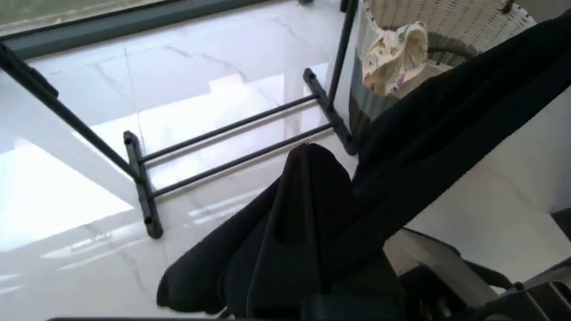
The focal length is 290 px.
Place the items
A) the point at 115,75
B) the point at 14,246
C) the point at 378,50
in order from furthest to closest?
the point at 115,75 → the point at 14,246 → the point at 378,50

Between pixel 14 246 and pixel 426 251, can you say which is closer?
pixel 426 251

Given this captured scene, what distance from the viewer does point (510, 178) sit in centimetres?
101.5

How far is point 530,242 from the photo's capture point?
92.0 cm

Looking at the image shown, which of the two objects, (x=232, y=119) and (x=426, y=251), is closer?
(x=426, y=251)

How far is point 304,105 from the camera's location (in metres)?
1.125

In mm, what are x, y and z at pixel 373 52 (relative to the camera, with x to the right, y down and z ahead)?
(208, -251, 651)

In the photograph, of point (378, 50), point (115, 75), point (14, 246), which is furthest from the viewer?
point (115, 75)

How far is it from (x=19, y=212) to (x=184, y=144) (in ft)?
1.851

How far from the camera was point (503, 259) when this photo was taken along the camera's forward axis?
89.3 cm

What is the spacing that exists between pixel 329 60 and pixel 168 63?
67.5 centimetres

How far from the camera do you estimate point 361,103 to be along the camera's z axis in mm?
895

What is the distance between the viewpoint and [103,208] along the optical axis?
94.6 centimetres

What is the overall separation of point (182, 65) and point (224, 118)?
0.321 metres

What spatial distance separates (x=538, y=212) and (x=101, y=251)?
4.702 ft

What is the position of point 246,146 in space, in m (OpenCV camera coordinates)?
(-0.126, -0.058, 1.047)

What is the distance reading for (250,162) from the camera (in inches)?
40.15

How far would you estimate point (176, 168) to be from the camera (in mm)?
1010

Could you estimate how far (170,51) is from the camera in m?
1.228

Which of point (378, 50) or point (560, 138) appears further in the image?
point (560, 138)

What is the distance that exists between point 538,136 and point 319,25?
985 millimetres

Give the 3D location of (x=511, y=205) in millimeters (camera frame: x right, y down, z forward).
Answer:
(787, 146, 972)

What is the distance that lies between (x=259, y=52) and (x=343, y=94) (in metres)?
0.410
